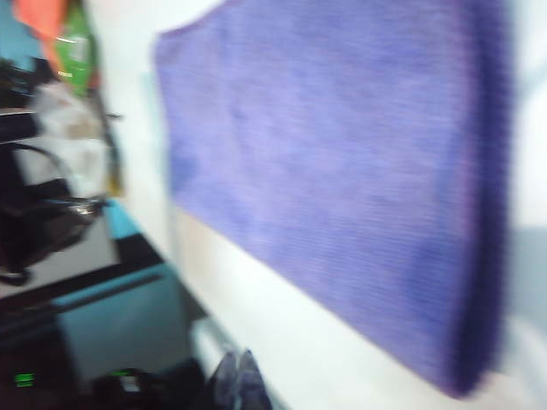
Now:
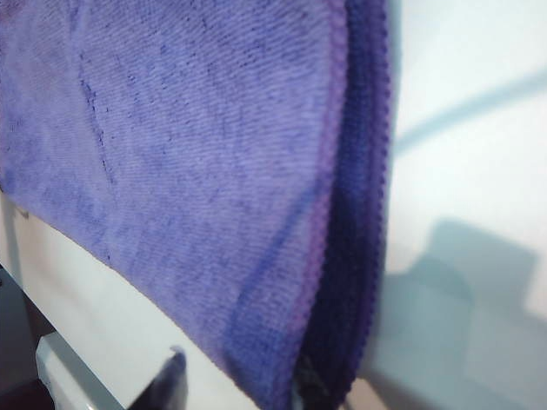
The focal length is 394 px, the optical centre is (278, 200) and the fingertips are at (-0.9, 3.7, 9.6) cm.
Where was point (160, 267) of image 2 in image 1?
[305, 257]
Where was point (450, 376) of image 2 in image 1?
out of view
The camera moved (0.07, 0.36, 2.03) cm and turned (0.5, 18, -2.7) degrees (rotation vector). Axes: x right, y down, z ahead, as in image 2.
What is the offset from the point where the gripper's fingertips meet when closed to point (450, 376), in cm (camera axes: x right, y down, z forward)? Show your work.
Same point in image 1: out of view, so can't triangulate
Depth by eye ≈ 9.9 cm
Right of the camera = (x - centre x) * depth / focal length = (450 - 278) * 9.9 / 394 = 4.3 cm
Down from the camera = (y - centre y) * depth / focal length = (376 - 200) * 9.9 / 394 = 4.4 cm
Offset = (right, down, depth) - fingertips = (4.3, 4.4, 9.9) - (-0.9, 3.7, 9.6) = (5.2, 0.7, 0.3) cm
Between the fingers? no
